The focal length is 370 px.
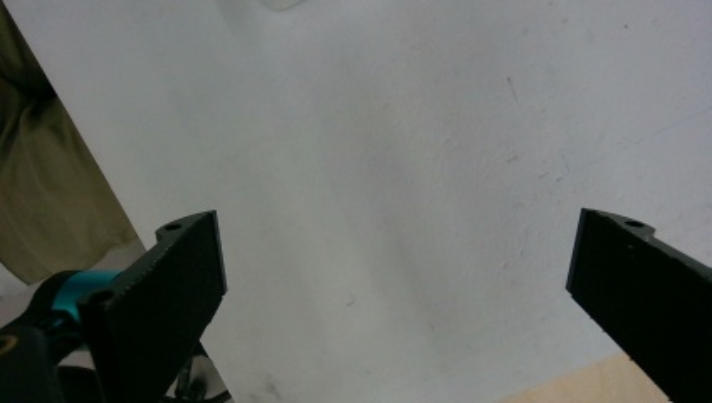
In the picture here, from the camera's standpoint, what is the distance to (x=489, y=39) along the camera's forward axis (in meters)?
0.20

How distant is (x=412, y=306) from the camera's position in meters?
0.23

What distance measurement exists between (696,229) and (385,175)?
18.8 centimetres

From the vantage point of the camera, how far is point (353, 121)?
0.21m

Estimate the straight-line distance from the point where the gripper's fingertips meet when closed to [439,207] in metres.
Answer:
0.11

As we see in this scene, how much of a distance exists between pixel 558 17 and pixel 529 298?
162 millimetres

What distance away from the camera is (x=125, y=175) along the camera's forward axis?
0.21 metres

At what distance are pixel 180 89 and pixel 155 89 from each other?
0.01m

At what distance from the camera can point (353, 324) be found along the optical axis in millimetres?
228

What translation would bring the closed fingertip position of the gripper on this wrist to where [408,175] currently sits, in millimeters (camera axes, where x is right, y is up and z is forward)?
(22, 21, 100)

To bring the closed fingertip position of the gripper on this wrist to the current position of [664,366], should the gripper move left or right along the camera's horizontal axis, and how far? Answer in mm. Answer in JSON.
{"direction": "right", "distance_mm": 50}

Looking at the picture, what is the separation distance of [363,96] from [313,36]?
43 millimetres

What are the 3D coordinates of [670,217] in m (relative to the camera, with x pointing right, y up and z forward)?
(0.187, -0.010, 0.215)

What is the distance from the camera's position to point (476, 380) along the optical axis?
0.23 metres

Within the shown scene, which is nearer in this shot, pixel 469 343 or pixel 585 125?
pixel 585 125

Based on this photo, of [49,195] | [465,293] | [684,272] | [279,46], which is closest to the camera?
[684,272]

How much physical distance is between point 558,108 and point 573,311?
0.12 m

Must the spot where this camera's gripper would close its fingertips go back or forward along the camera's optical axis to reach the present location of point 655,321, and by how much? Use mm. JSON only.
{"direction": "back", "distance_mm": 42}

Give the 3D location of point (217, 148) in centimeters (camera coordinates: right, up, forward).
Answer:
(-8.0, 3.0, 21.2)

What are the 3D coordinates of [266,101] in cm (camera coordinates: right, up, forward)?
(-5.1, 5.6, 20.7)

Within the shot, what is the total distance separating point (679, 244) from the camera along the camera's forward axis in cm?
21.8

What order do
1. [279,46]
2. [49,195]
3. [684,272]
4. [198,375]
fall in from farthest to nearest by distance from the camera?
[198,375], [49,195], [279,46], [684,272]

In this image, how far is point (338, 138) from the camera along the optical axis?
0.689 feet

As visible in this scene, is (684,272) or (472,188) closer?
(684,272)

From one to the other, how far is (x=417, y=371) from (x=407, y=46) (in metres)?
0.20

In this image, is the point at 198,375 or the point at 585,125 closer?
the point at 585,125

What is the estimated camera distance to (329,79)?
205 millimetres
